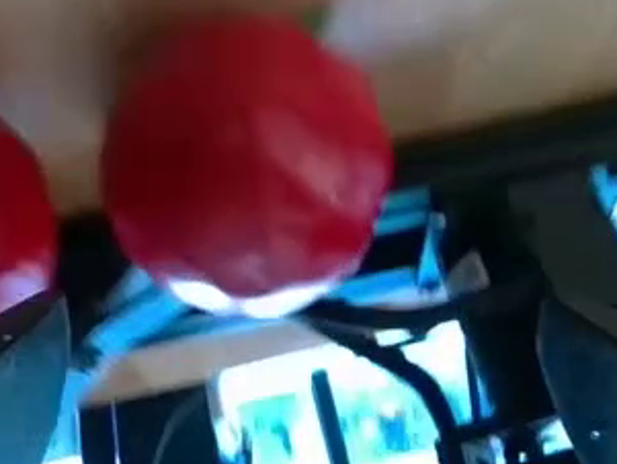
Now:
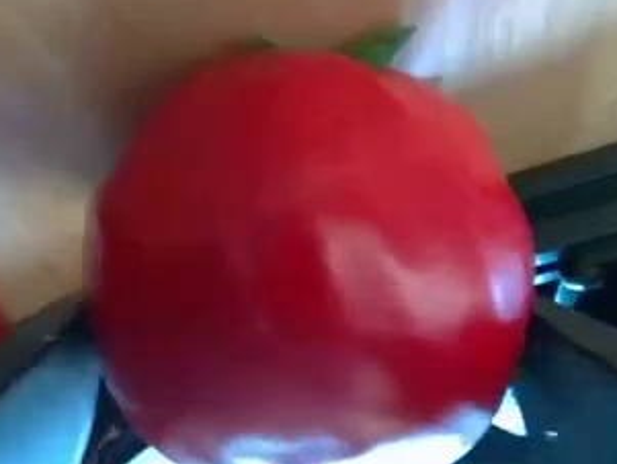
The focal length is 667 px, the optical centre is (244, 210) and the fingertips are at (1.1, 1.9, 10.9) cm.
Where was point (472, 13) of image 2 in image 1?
[376, 5]
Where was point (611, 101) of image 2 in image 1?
[467, 85]
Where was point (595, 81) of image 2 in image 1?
[456, 70]
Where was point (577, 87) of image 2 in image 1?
[444, 70]
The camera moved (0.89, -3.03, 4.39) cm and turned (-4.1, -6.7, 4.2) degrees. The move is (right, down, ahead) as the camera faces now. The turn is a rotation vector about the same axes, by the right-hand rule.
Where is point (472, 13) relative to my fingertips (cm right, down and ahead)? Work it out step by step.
Same point in image 1: (376, 5)
Lens distortion: small
Corrected for the turn = (376, 5) rotated by (4.1, 6.7, -4.2) degrees = (446, -68)
Parallax in y = -68 - 13 = -81 px
Pixels from centre = -68 - 210 = -278 px
Depth = (focal length × move down - pixels from centre × move ahead) / parallax = (667 × (-3.03) - (-278) × 4.39) / (-81) = (-2021.01 - (-1220.42)) / (-81) = -800.59 / (-81) = 9.9 cm
Right of the camera = (x - centre x) × depth / focal length = (472 - 244) × 9.9 / 667 = 3.4 cm
Down from the camera = (y - centre y) × depth / focal length = (13 - 210) × 9.9 / 667 = -2.9 cm
From the fingertips = (right, down, depth) - fingertips = (3.4, -2.9, 9.9) - (1.1, 1.9, 10.9) = (2.3, -4.8, -1.0) cm
Between the fingers? no
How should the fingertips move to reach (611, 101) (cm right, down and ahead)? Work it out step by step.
Same point in image 1: (467, 85)
Lens distortion: small
Corrected for the turn = (467, 85) rotated by (4.1, 6.7, -4.2) degrees = (550, 7)
Parallax in y = 7 - 101 = -94 px
Pixels from centre = 7 - 210 = -203 px
Depth = (focal length × move down - pixels from centre × move ahead) / parallax = (667 × (-3.03) - (-203) × 4.39) / (-94) = (-2021.01 - (-891.17)) / (-94) = -1129.84 / (-94) = 12.0 cm
Right of the camera = (x - centre x) × depth / focal length = (611 - 244) × 12.0 / 667 = 6.6 cm
Down from the camera = (y - centre y) × depth / focal length = (101 - 210) × 12.0 / 667 = -2.0 cm
From the fingertips = (right, down, depth) - fingertips = (6.6, -2.0, 12.0) - (1.1, 1.9, 10.9) = (5.5, -3.9, 1.1) cm
Between the fingers? no
